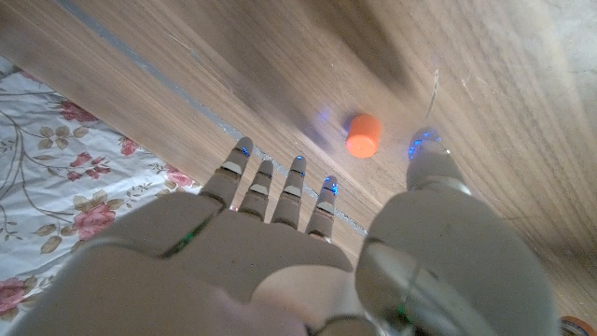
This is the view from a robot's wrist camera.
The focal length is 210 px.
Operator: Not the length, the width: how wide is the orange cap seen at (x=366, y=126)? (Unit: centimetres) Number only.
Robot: 2.4
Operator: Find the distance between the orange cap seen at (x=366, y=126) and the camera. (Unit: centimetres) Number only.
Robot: 17.4
